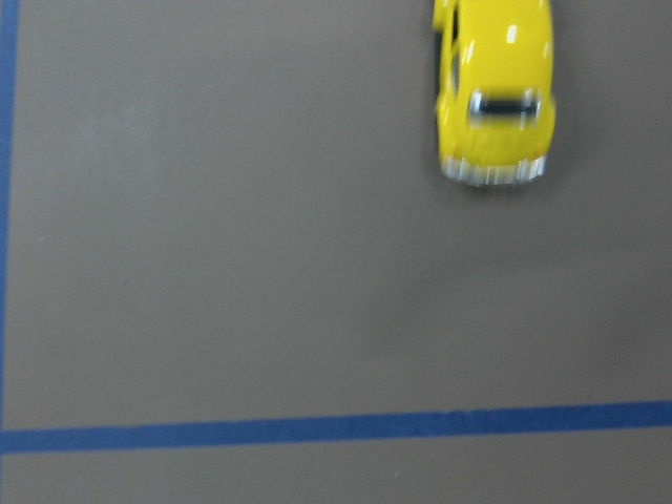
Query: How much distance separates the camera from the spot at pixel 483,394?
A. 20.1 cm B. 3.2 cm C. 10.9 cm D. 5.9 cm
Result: A.
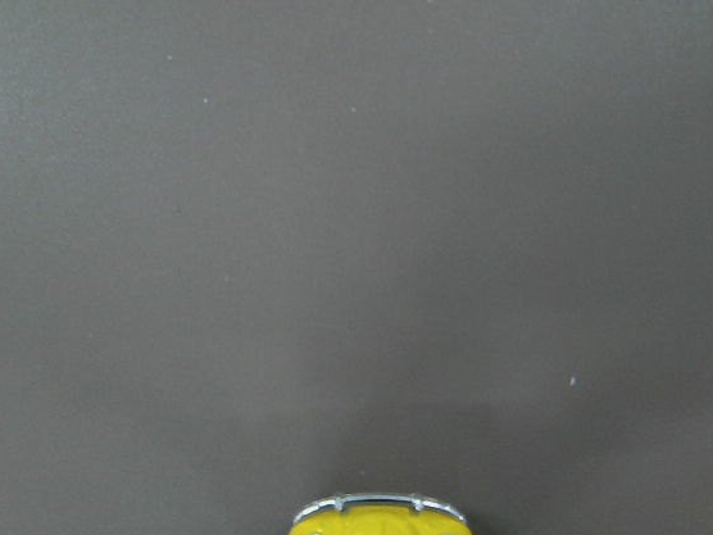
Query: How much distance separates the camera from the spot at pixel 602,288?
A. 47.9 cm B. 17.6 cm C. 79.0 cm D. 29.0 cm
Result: B.
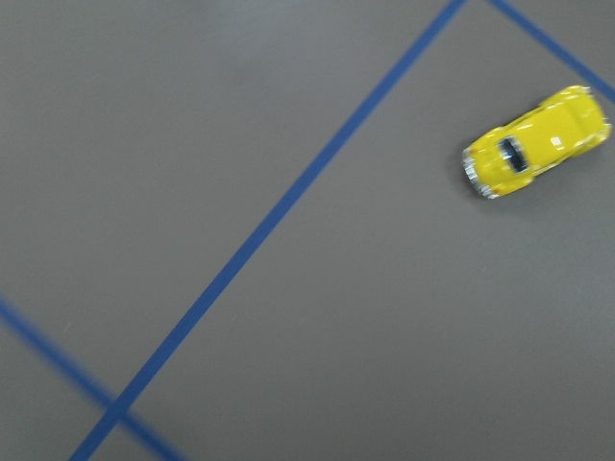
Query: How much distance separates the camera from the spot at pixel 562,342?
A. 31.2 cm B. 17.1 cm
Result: A.
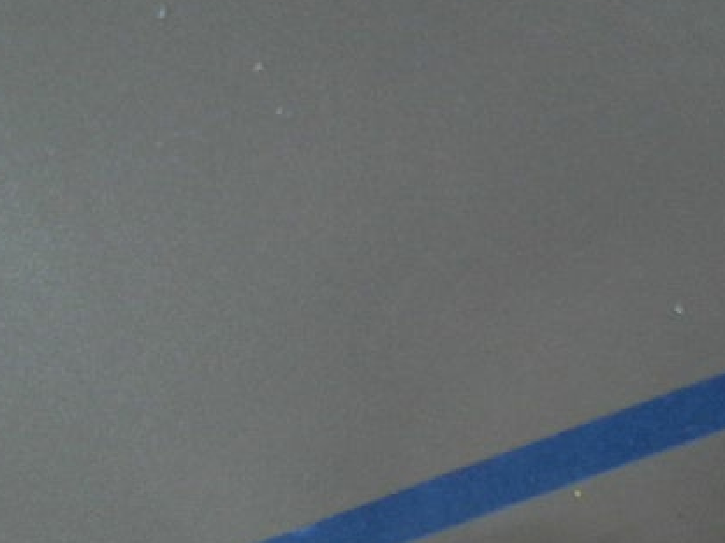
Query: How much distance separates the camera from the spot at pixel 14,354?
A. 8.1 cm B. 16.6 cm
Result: B.
